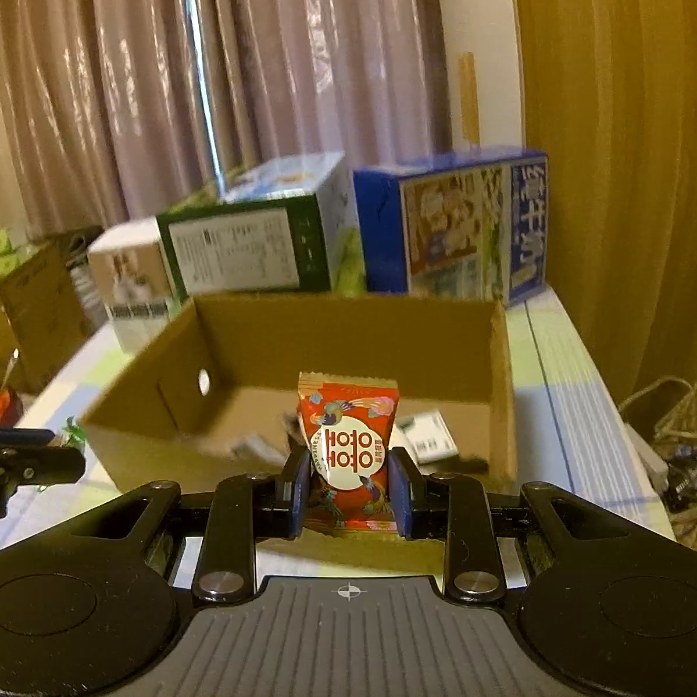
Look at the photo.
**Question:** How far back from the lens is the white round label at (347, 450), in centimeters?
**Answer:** About 14.2 cm.

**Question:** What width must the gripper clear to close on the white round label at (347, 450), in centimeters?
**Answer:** About 2.4 cm.

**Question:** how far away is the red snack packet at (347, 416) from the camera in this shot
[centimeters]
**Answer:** About 15.0 cm.

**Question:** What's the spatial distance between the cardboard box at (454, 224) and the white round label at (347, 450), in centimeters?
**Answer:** About 42.5 cm.

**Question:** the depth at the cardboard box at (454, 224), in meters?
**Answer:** About 0.501 m.

